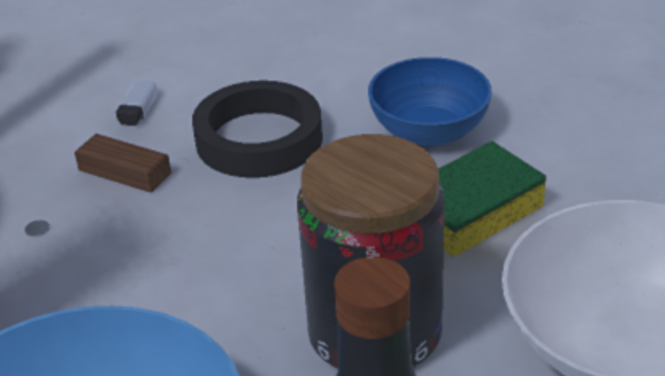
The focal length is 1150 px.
lens-to-spot at [62, 34] distance (cm)	108.8
the jar at [372, 218] vs the block at [123, 162] farther	block
the plug at [136, 102] distance from viewpoint (cm)	96.5
